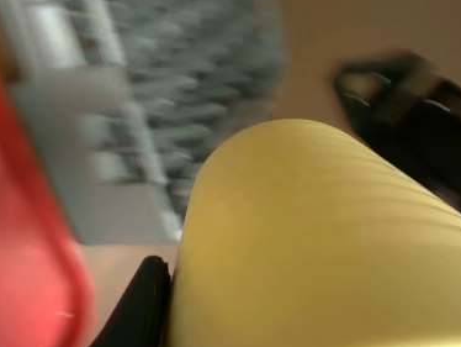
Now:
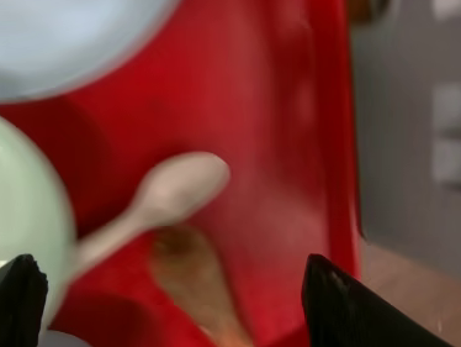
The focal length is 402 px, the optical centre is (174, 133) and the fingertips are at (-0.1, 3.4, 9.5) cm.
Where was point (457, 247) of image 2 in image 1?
[132, 223]
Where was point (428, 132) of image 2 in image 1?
[83, 149]
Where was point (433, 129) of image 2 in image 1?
[86, 145]
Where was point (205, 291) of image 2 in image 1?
out of view
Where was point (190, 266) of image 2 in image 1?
out of view
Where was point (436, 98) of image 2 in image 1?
[81, 124]
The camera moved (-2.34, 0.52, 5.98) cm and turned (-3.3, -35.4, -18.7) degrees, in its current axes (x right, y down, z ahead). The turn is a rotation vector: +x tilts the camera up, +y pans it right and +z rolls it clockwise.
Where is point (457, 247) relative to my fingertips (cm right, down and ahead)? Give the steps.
Match in image 1: (132, 223)
Lens distortion: small
Without the rotation = (132, 223) rotated by (3.3, 35.4, 18.7) degrees = (366, 232)
Parallax in x = 366 - 457 = -91 px
Pixels from centre = 366 - 174 = 192 px
Depth = (focal length * move right - pixels from centre * move ahead) / parallax = (402 * (-2.34) - 192 * 5.98) / (-91) = (-940.68 - 1148.16) / (-91) = -2088.84 / (-91) = 23.0 cm
Right of the camera: about 16.4 cm
Down from the camera: about 6.6 cm
Offset = (right, down, depth) - fingertips = (16.4, 6.6, 23.0) - (-0.1, 3.4, 9.5) = (16.5, 3.2, 13.5) cm
Between the fingers? no
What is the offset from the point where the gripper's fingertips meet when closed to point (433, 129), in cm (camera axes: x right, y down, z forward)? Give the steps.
Match in image 1: (86, 145)
Lens distortion: small
Without the rotation = (86, 145) rotated by (3.3, 35.4, 18.7) degrees = (345, 134)
Parallax in x = 345 - 433 = -88 px
Pixels from centre = 345 - 174 = 171 px
Depth = (focal length * move right - pixels from centre * move ahead) / parallax = (402 * (-2.34) - 171 * 5.98) / (-88) = (-940.68 - 1022.58) / (-88) = -1963.26 / (-88) = 22.3 cm
Right of the camera: about 14.5 cm
Down from the camera: about -0.3 cm
Offset = (right, down, depth) - fingertips = (14.5, -0.3, 22.3) - (-0.1, 3.4, 9.5) = (14.6, -3.7, 12.8) cm
Between the fingers? no
